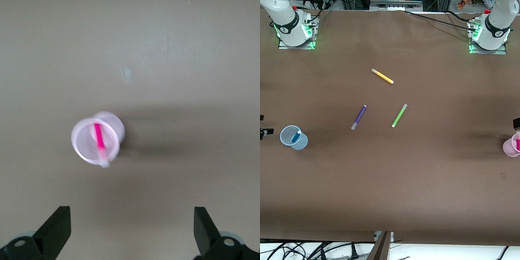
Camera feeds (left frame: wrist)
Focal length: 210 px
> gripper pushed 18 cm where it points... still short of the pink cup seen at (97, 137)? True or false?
true
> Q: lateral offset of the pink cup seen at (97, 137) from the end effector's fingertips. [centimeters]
Estimate: 9.4 cm left.
